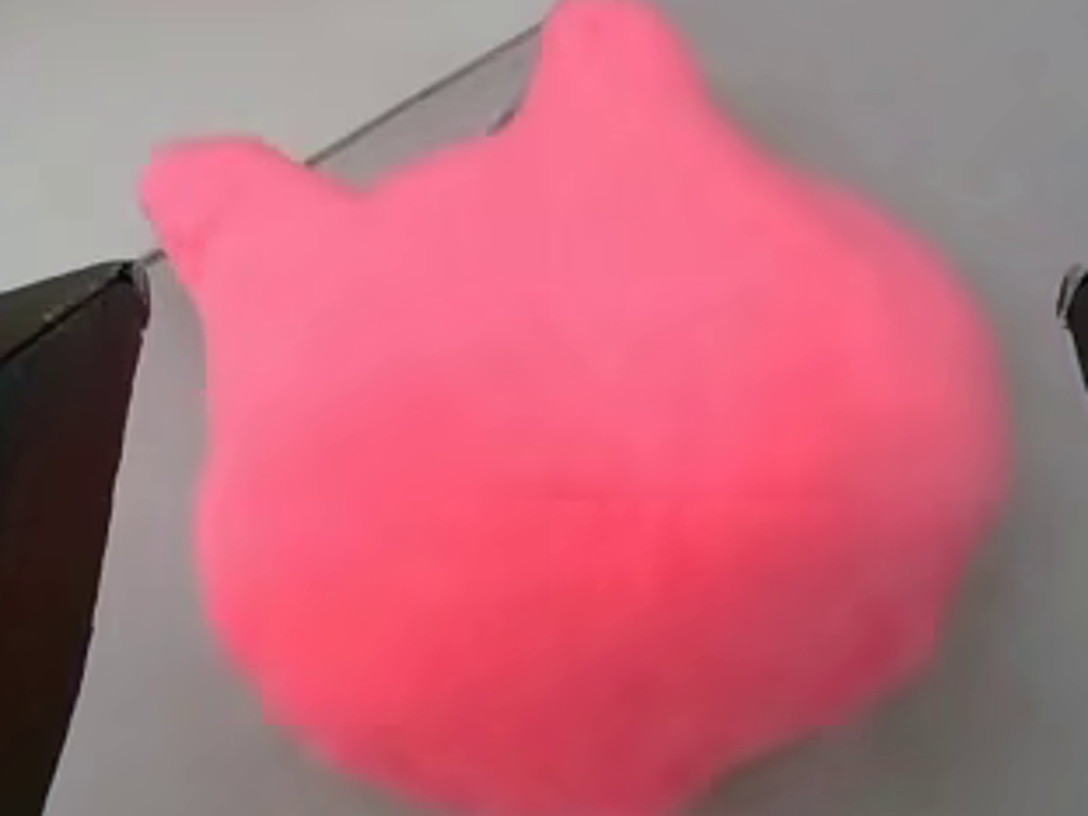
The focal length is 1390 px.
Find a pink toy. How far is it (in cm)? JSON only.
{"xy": [592, 418], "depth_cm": 14.1}
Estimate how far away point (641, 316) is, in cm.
14.7
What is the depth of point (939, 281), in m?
0.162
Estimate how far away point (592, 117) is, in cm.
16.6
